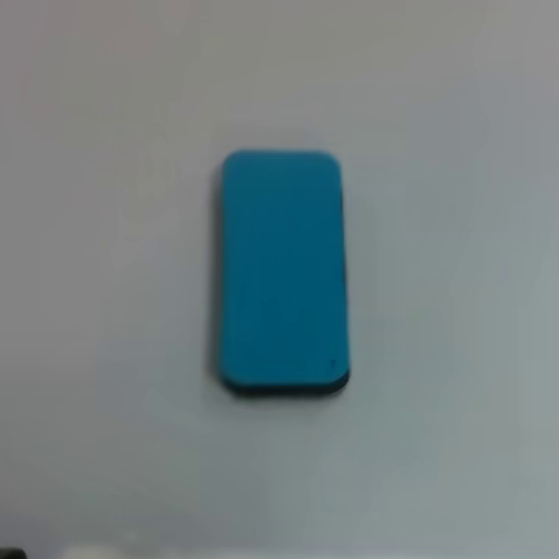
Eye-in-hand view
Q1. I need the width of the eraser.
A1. It measures about 5.2 centimetres.

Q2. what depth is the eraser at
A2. Around 40.4 centimetres.

